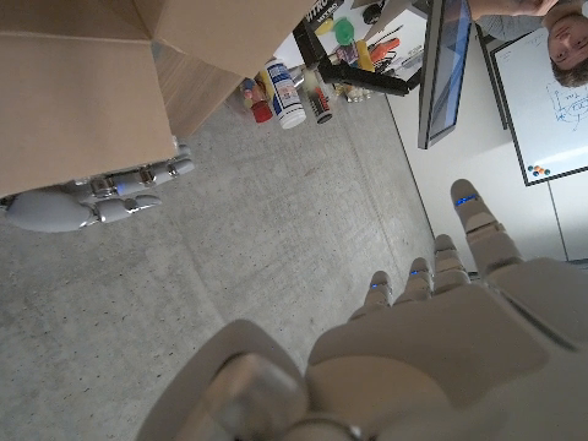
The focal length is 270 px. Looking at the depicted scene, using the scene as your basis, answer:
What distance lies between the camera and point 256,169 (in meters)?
1.196

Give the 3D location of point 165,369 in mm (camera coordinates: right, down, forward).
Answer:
(-359, 395, 827)

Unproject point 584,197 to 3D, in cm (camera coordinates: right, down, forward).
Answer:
(186.4, -13.8, 148.7)

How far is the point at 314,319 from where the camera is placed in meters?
1.211

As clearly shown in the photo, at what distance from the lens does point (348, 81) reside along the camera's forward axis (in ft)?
2.928

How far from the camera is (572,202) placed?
1.536m

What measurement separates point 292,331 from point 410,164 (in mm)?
1731

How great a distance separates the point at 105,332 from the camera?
770 mm

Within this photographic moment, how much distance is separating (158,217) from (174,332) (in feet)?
1.068

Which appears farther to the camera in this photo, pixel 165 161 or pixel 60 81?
pixel 165 161

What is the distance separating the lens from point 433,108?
2.062 ft

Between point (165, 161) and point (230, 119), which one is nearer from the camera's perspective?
point (165, 161)

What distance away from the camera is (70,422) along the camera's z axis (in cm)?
69.2

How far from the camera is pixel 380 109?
82.88 inches

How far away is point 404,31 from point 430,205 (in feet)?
4.301

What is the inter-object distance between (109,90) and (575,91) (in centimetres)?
203.5

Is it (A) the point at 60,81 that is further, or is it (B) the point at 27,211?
(B) the point at 27,211
